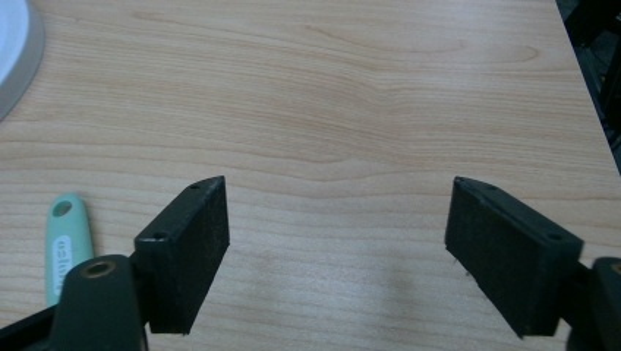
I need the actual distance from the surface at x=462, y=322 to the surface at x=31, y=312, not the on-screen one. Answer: ~0.165 meters.
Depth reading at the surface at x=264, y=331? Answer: ~0.118 meters.
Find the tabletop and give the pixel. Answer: x=352, y=95
